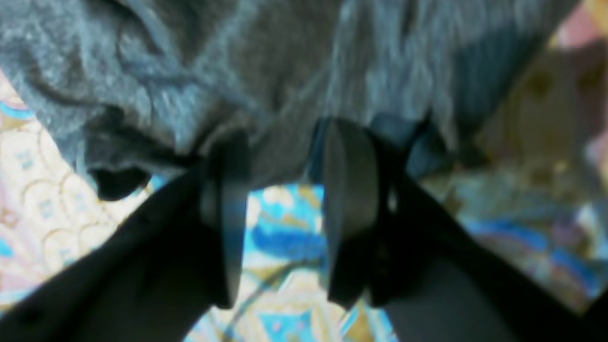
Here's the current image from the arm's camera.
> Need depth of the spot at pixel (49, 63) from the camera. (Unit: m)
0.199 meters
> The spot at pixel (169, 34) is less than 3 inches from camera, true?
No
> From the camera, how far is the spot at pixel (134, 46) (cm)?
18.0 centimeters
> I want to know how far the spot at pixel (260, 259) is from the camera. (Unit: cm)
20.0 centimeters
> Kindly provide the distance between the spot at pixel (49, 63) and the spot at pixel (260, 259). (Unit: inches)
5.4 inches
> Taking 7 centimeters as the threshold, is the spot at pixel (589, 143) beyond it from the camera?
Yes
